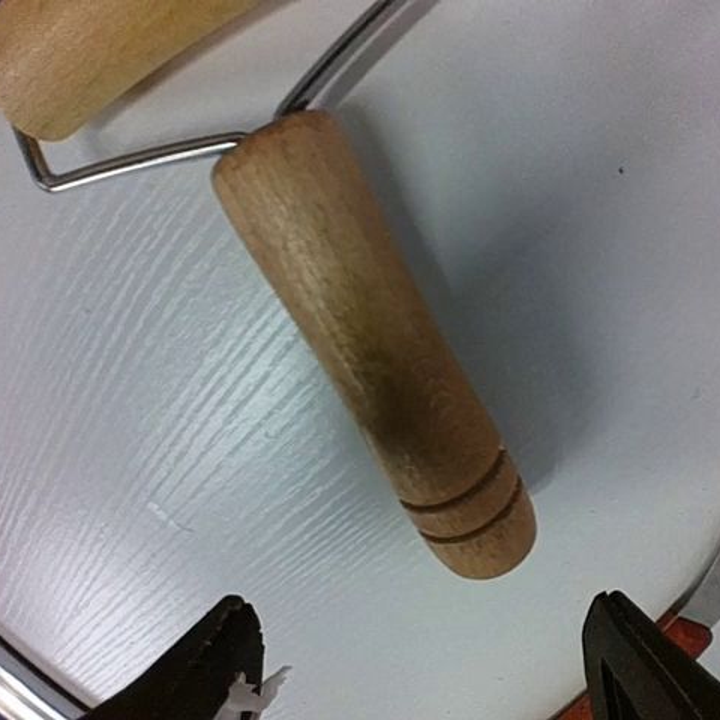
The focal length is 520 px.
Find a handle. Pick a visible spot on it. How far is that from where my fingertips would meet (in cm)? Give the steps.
Where the fingertips would meet: at (438, 619), depth ≈ 9.4 cm
Handle: at (293, 191), depth ≈ 8.9 cm
Forward = object depth - fingertip depth = 8.9 - 9.4 = -0.5 cm
Right of the fingertips ≈ -2.7 cm
Down from the fingertips ≈ -8.2 cm
Straight-line distance = √(forward² + right² + down²) = √((-0.5)² + (-2.7)² + (-8.2)²) = 8.6 cm
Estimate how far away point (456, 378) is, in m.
0.108
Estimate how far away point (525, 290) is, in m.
0.126
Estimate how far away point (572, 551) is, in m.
0.149
